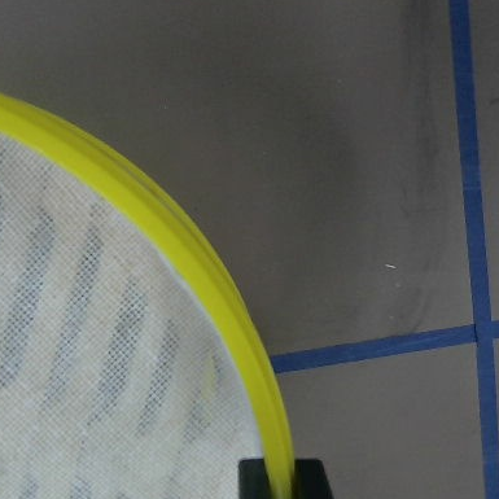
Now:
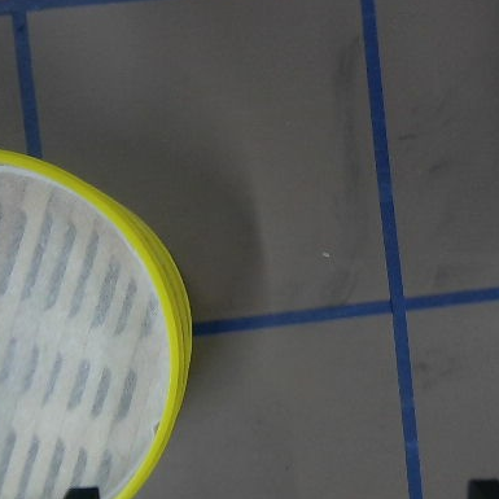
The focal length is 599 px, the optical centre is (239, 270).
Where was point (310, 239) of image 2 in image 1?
[369, 245]
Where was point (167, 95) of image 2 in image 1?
[165, 37]
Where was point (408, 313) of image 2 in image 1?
[497, 341]
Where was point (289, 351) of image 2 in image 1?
[340, 399]
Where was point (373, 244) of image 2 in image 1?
[454, 250]
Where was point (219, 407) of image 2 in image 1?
hidden
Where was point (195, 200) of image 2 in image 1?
[207, 193]
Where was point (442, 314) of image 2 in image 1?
out of view
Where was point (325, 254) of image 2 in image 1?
[389, 266]
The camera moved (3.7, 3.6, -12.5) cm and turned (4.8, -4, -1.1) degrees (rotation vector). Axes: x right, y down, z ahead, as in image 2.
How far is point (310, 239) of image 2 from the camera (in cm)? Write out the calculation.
Same point in image 1: (369, 245)
Lens distortion: small
Corrected for the turn = (369, 245) rotated by (-4.8, 4, 1.1) degrees = (414, 298)
Disparity in x = 414 − 310 = 104 px
Pixels from centre = 414 − 239 = 175 px
Depth = (focal length × move right − pixels from centre × move ahead) / disparity = (599 × 3.7 − 175 × (-12.5)) / 104 = (2216.3 − (-2187.5)) / 104 = 4403.8 / 104 = 42.3 cm
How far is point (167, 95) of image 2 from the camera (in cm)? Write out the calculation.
Same point in image 1: (165, 37)
Lens distortion: small
Corrected for the turn = (165, 37) rotated by (-4.8, 4, 1.1) degrees = (213, 93)
Disparity in x = 213 − 167 = 46 px
Pixels from centre = 213 − 239 = -26 px
Depth = (focal length × move right − pixels from centre × move ahead) / disparity = (599 × 3.7 − (-26) × (-12.5)) / 46 = (2216.3 − 325) / 46 = 1891.3 / 46 = 41.1 cm
